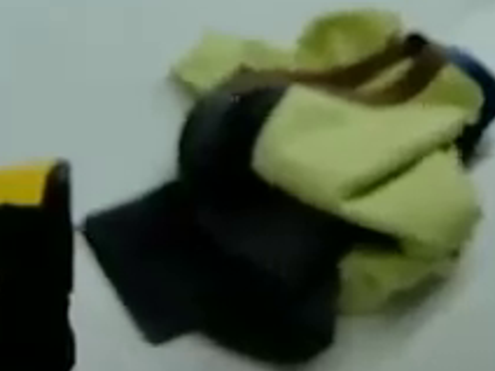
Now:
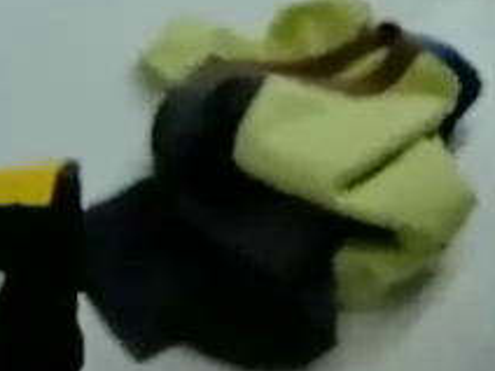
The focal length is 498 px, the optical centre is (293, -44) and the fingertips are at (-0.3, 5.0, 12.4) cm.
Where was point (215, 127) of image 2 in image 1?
[235, 136]
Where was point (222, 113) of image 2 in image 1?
[243, 122]
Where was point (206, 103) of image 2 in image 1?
[228, 113]
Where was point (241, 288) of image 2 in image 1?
[249, 286]
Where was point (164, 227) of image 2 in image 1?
[184, 229]
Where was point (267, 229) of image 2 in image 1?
[278, 235]
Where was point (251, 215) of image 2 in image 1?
[263, 221]
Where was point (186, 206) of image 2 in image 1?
[203, 211]
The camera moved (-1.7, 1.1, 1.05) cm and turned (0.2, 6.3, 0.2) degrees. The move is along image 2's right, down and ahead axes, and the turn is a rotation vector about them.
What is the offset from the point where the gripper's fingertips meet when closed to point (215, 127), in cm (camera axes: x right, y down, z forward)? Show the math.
Same point in image 1: (235, 136)
Lens distortion: small
Corrected for the turn = (235, 136) rotated by (-0.2, -6.3, -0.2) degrees = (179, 142)
Shift in x = 179 - 215 = -36 px
Pixels from centre = 179 - 293 = -114 px
Depth = (focal length · move right - pixels from centre · move ahead) / shift = (498 · (-1.7) - (-114) · 1.05) / (-36) = (-846.6 - (-119.7)) / (-36) = -726.9 / (-36) = 20.2 cm
Right of the camera ≈ -3.3 cm
Down from the camera ≈ 7.3 cm
From the fingertips = (right, down, depth) - fingertips = (-3.3, 7.3, 20.2) - (-0.3, 5.0, 12.4) = (-3.0, 2.3, 7.8) cm
If I closed now, would that point be between the fingertips? no
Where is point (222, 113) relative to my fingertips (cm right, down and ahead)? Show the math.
Same point in image 1: (243, 122)
Lens distortion: small
Corrected for the turn = (243, 122) rotated by (-0.2, -6.3, -0.2) degrees = (187, 127)
Shift in x = 187 - 222 = -35 px
Pixels from centre = 187 - 293 = -106 px
Depth = (focal length · move right - pixels from centre · move ahead) / shift = (498 · (-1.7) - (-106) · 1.05) / (-35) = (-846.6 - (-111.3)) / (-35) = -735.3 / (-35) = 21.0 cm
Right of the camera ≈ -3.1 cm
Down from the camera ≈ 6.9 cm
From the fingertips = (right, down, depth) - fingertips = (-3.1, 6.9, 21.0) - (-0.3, 5.0, 12.4) = (-2.8, 1.9, 8.6) cm
If I closed now, would that point be between the fingertips? no
